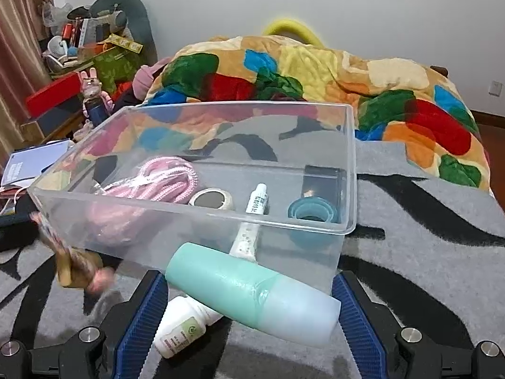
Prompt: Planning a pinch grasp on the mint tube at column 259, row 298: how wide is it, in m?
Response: Close to 0.022 m.

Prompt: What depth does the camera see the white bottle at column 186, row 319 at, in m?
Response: Somewhere near 0.156 m.

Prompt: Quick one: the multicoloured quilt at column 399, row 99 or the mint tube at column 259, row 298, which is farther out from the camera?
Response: The multicoloured quilt lies farther out.

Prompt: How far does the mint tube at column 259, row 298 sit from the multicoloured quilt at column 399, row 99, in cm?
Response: Close to 65.2 cm.

